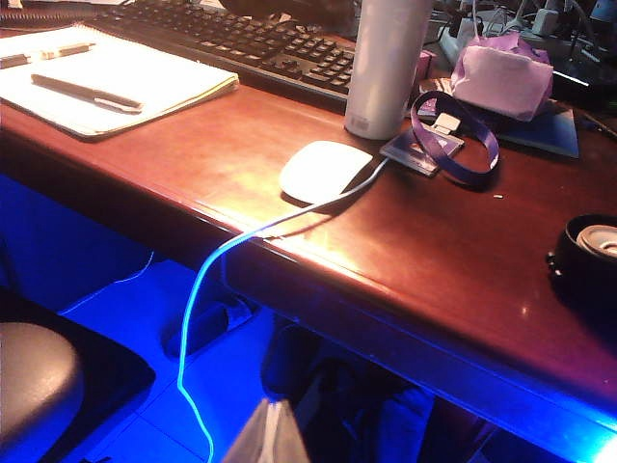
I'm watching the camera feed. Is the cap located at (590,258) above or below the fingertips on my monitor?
Above.
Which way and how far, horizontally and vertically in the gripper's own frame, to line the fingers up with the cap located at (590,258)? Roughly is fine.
18cm right, 7cm down.
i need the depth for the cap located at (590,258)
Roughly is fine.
28cm.
